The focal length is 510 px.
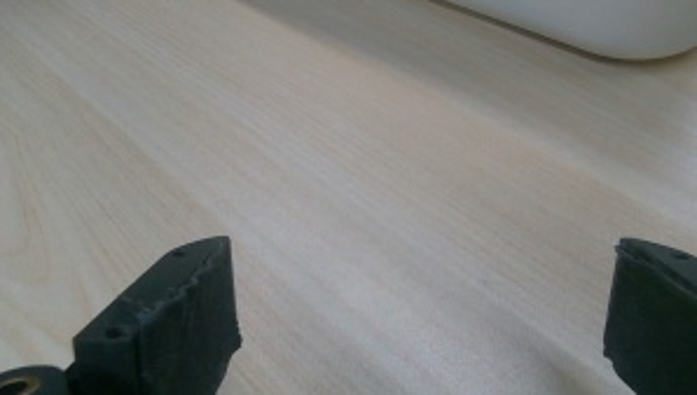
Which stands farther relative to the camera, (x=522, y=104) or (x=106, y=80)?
(x=106, y=80)

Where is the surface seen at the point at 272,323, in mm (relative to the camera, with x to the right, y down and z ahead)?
(-19, 32, 129)

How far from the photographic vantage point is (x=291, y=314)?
130 mm

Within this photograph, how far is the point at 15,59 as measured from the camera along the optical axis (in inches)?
8.69

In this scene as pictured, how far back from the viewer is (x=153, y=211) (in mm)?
158

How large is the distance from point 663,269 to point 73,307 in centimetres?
14.1

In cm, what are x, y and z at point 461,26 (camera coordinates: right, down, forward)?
(4.4, -6.5, 19.8)

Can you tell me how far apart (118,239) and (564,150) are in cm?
13.6

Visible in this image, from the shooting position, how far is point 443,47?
0.191 metres

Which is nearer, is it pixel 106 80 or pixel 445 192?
pixel 445 192

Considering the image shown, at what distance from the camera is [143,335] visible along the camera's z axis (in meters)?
0.064

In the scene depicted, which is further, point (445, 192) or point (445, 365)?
point (445, 192)

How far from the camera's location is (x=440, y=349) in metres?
0.119

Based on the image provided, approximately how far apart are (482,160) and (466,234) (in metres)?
0.028

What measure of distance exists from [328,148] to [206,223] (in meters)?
0.045

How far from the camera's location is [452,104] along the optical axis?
0.563 feet

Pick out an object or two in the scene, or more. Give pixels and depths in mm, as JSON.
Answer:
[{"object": "tub", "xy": [583, 5], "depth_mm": 161}]

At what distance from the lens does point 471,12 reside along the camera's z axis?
0.202 meters
